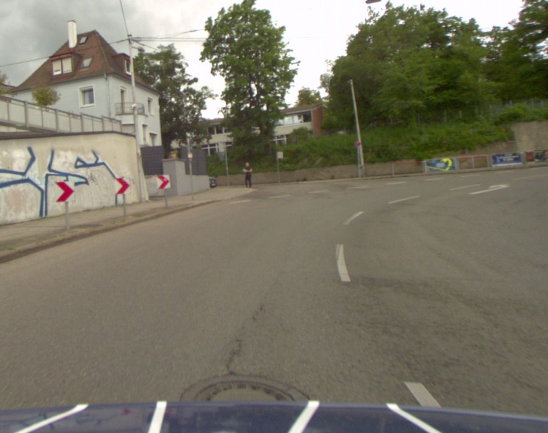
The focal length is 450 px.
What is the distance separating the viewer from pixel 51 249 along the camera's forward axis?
27.5ft

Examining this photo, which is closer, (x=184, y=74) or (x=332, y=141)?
(x=332, y=141)

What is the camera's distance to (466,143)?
39374 millimetres

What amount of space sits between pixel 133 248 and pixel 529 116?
40209 millimetres

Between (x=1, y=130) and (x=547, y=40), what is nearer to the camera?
(x=1, y=130)

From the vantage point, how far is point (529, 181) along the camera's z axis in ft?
75.7

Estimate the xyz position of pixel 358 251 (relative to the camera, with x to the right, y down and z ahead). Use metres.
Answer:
(1.29, 0.58, 8.44)

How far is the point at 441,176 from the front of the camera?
2939 cm

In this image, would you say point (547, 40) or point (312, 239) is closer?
point (312, 239)

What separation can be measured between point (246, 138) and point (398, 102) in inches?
577

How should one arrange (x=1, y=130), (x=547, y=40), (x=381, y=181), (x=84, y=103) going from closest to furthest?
(x=1, y=130) → (x=381, y=181) → (x=84, y=103) → (x=547, y=40)

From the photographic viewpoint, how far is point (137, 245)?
9.67 m

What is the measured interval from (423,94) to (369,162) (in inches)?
272

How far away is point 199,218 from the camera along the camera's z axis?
41.6ft

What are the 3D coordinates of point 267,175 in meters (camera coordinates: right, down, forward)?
(-1.17, -4.22, 46.87)

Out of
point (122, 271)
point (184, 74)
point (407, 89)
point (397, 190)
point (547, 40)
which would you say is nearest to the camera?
point (122, 271)

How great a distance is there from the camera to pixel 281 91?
4699 cm

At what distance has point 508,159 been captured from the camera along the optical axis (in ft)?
118

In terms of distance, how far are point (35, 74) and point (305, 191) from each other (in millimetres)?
23468

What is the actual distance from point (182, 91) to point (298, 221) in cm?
4608

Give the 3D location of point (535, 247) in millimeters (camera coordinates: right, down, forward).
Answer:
(4310, 477, 9308)

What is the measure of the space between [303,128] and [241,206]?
51.2 meters

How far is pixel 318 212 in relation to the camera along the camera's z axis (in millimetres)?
14311
